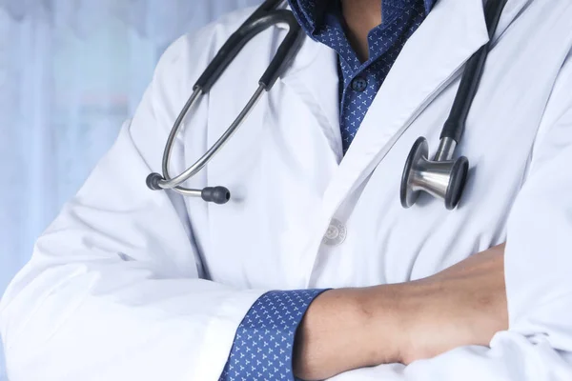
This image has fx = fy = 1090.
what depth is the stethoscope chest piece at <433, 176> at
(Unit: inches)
~26.8 in.
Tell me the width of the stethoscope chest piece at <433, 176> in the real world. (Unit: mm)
~44 mm.
